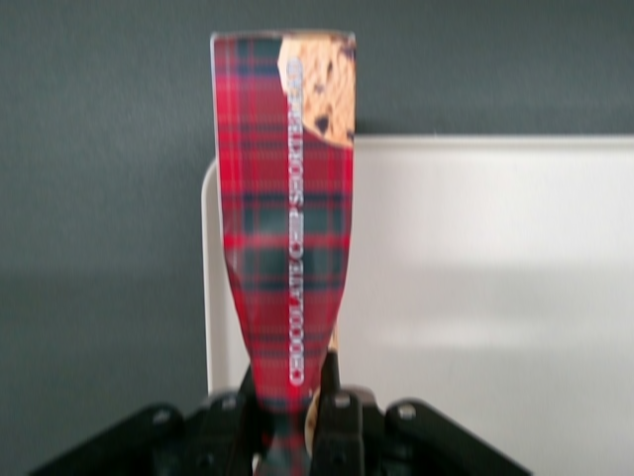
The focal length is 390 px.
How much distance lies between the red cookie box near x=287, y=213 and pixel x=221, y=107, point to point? 3.5 centimetres
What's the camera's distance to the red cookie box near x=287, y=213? 11.0 centimetres
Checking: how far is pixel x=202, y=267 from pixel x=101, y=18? 15.4 centimetres
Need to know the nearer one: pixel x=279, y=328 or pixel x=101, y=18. Pixel x=279, y=328
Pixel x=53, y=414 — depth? 25.1 centimetres
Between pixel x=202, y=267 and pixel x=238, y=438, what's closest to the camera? Pixel x=238, y=438
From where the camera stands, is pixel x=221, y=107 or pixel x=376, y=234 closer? Pixel x=221, y=107
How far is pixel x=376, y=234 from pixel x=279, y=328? 13.0 centimetres
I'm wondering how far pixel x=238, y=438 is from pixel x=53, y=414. 22.7 centimetres
